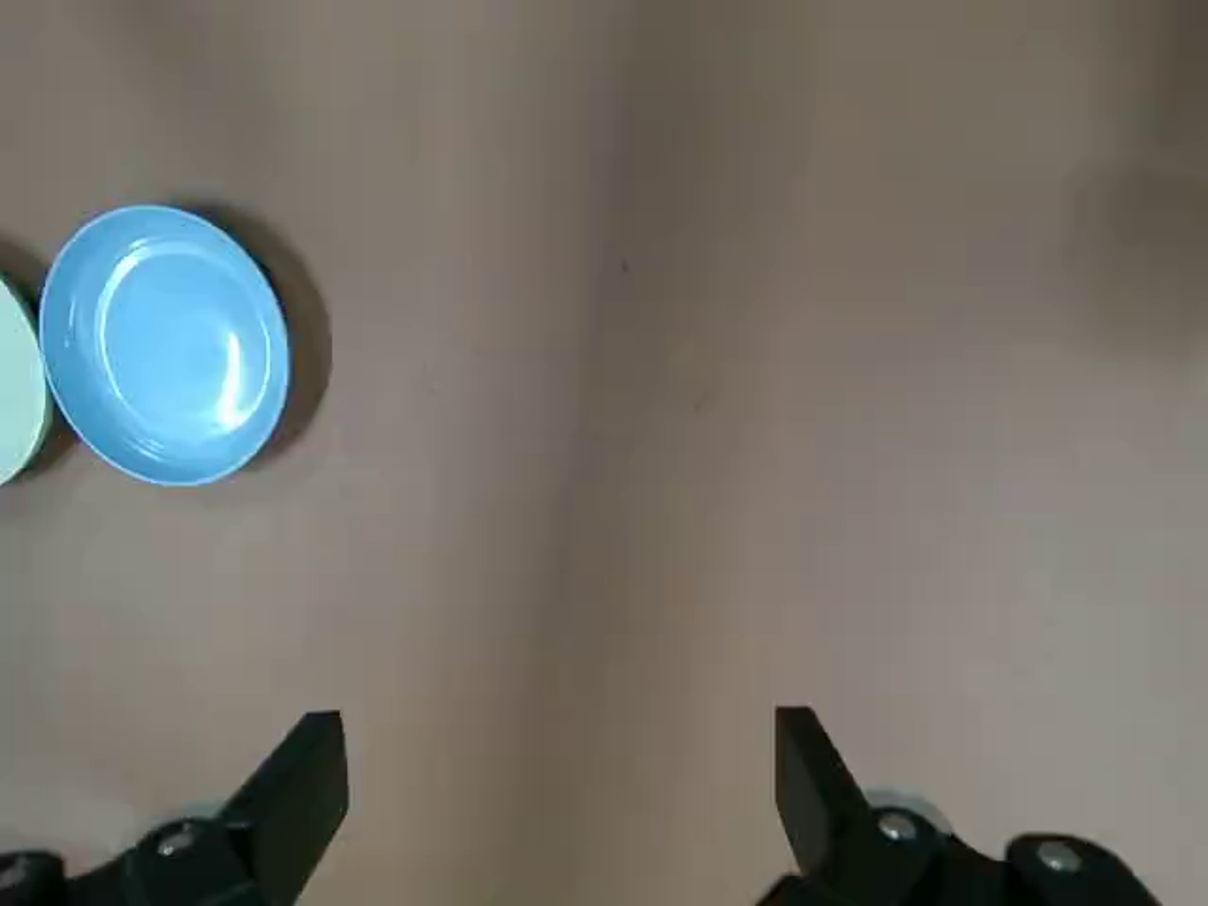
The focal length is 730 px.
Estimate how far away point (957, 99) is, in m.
0.430
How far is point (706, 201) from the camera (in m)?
0.464
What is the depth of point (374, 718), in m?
0.575
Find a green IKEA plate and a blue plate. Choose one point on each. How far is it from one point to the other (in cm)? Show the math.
Green IKEA plate: pixel (23, 376), depth ≈ 56.5 cm
Blue plate: pixel (165, 348), depth ≈ 54.1 cm
Offset across the image ≈ 12.6 cm
Depth offset = 56.5 − 54.1 = 2.4 cm
Distance = √(offset across the image² + depth offset²) = √(12.6² + 2.4²) = 12.8 cm
